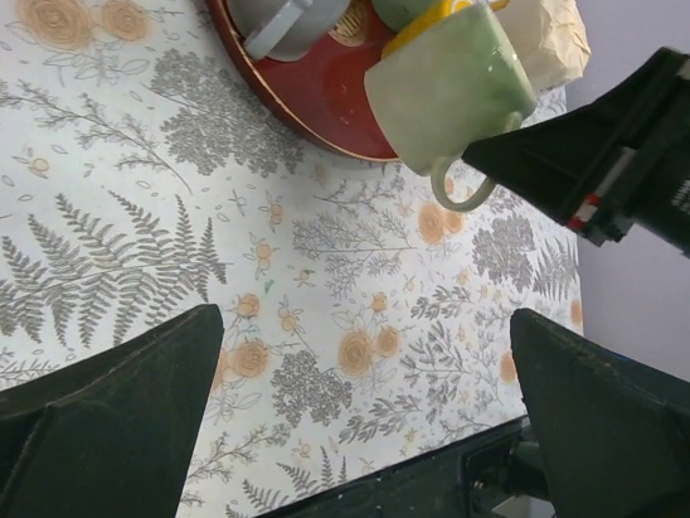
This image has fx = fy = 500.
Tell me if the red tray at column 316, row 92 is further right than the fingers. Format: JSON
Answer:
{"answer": false}
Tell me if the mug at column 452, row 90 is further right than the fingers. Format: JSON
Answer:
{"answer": true}
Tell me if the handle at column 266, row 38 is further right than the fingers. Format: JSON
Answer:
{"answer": false}
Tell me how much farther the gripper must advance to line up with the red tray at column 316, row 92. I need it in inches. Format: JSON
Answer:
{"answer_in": 12.0}
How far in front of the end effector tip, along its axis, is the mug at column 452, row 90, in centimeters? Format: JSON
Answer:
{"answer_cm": 18.6}
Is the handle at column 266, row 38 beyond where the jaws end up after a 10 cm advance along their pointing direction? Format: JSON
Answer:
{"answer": true}
